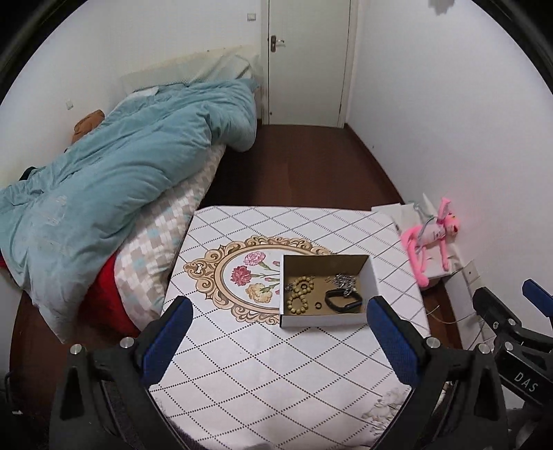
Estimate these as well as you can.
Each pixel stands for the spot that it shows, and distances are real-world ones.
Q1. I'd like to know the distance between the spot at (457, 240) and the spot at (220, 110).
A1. About 46.7 inches.

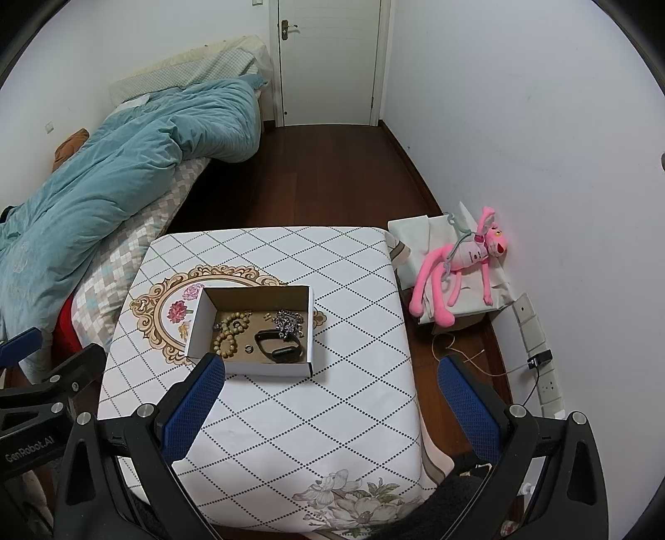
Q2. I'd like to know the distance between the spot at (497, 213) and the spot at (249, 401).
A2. About 35.6 inches.

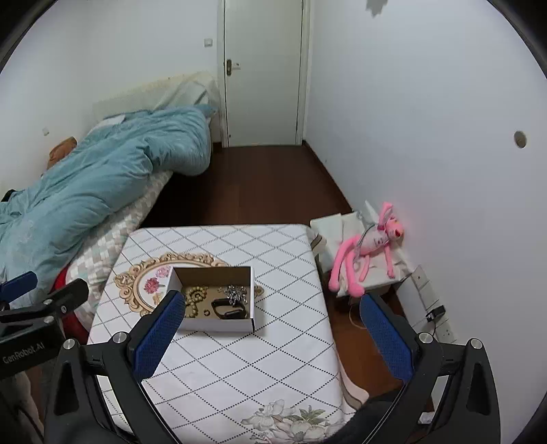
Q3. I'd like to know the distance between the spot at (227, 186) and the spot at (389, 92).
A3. About 52.0 inches.

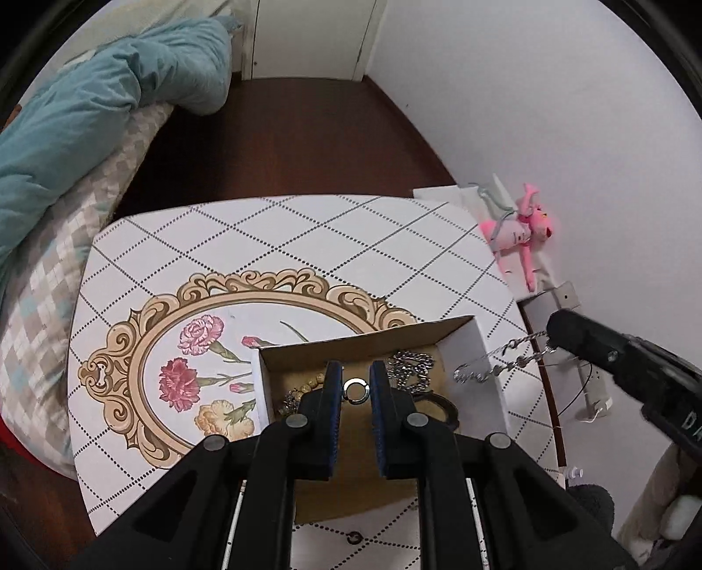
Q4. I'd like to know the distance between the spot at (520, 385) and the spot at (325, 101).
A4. About 68.7 inches.

